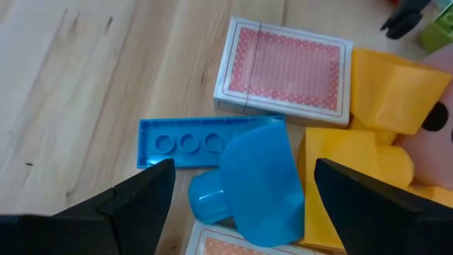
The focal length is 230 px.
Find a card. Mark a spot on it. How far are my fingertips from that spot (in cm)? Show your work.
Where the fingertips would meet: pixel (249, 169), depth ≈ 11.0 cm
Card: pixel (284, 76), depth ≈ 15.7 cm
Forward = object depth - fingertip depth = 15.7 - 11.0 = 4.7 cm
Right of the fingertips ≈ 2.8 cm
Down from the fingertips ≈ -5.5 cm
Distance = sqrt(forward^2 + right^2 + down^2) = sqrt(4.7^2 + 2.8^2 + (-5.5)^2) = 7.8 cm
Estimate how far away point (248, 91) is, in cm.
15.3
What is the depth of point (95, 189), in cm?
15.0
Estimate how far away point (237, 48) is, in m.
0.161
